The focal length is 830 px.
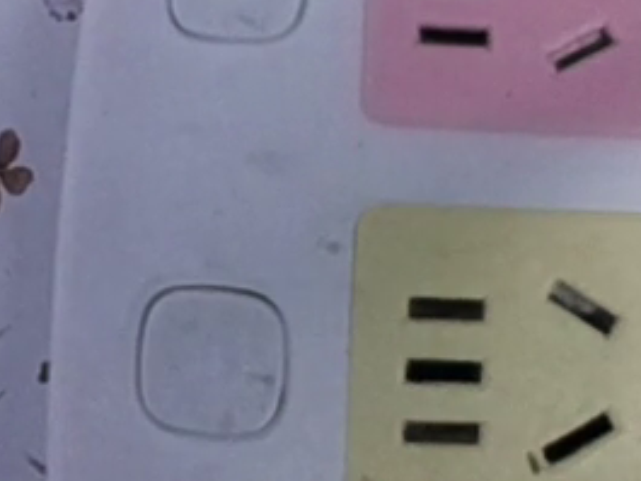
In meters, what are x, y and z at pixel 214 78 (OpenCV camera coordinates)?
(-0.011, -0.017, 0.085)

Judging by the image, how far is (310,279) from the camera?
82mm

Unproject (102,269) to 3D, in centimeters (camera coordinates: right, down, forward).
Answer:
(-2.3, 0.3, 8.4)

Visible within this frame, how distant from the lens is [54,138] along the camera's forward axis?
0.394 ft

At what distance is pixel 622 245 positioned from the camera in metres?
0.081

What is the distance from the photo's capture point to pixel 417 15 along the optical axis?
0.084 m

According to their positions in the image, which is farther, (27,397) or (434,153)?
(27,397)

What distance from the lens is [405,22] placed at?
0.084m

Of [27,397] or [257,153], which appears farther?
[27,397]

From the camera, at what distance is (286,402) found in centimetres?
8.1

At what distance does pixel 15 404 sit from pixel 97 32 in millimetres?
60

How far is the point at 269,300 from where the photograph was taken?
82 mm

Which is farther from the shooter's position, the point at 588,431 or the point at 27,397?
the point at 27,397

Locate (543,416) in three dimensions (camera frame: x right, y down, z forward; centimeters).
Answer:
(2.2, 1.8, 8.0)

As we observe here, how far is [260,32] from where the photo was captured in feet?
0.277

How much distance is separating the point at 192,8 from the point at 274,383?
0.132ft

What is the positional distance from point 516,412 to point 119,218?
0.147ft

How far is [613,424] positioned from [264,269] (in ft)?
0.127

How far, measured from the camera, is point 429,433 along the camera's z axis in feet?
0.263

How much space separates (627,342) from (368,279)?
1.08 inches
